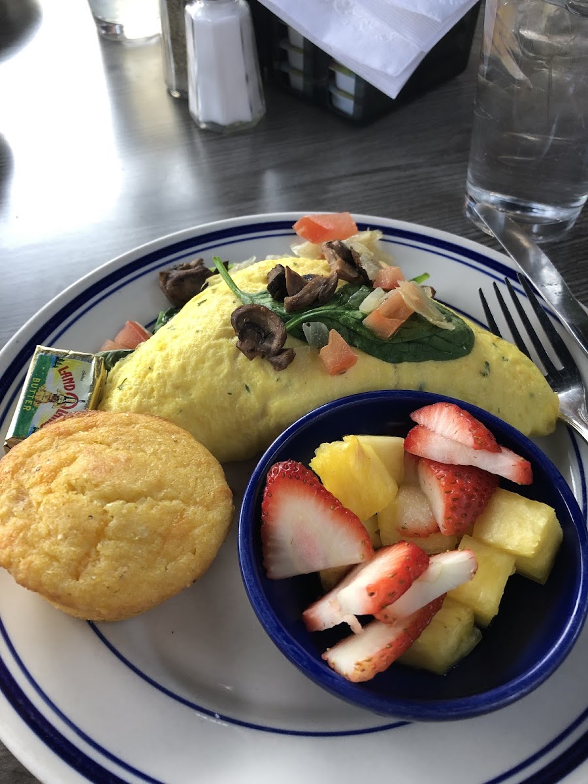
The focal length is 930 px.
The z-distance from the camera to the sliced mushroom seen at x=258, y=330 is 36.9cm.
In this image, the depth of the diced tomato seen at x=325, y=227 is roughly 44.8cm.
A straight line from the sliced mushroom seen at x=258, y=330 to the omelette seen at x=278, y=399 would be 2.8cm long.
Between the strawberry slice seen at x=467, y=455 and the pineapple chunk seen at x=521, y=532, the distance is 3.3cm.
